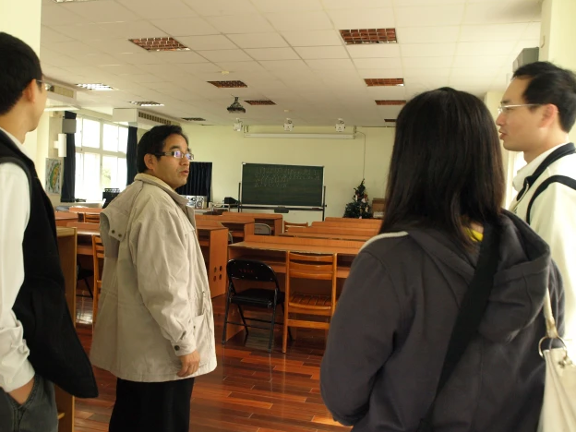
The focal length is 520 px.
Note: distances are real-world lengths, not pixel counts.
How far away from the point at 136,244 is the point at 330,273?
2655 mm

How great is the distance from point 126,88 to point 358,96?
433 cm

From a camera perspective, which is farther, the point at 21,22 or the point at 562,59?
the point at 562,59

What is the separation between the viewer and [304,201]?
47.6 feet

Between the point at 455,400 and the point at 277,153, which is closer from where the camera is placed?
the point at 455,400

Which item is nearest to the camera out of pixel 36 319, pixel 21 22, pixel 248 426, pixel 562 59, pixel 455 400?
pixel 455 400

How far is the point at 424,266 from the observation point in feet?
2.91

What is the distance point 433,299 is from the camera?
88 centimetres

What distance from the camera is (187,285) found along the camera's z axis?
6.08 ft

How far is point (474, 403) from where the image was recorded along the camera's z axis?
88cm

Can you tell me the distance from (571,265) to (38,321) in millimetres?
1262

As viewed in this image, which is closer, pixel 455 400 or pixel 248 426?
pixel 455 400

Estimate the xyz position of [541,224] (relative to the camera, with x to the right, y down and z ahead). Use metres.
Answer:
(0.65, 0.02, 1.37)

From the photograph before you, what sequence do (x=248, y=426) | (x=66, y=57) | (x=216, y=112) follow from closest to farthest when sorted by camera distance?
(x=248, y=426) → (x=66, y=57) → (x=216, y=112)

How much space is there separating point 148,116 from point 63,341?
39.1ft

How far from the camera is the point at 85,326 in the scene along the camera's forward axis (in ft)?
15.7

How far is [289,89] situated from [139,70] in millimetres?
2588

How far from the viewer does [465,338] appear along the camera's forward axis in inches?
33.8

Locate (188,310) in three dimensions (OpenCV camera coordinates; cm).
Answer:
(-35, 33, 182)

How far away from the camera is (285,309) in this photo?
438cm

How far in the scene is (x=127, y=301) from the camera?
185cm

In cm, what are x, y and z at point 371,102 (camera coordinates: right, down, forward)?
(164, -225, 1028)

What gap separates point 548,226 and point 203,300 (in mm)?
1186
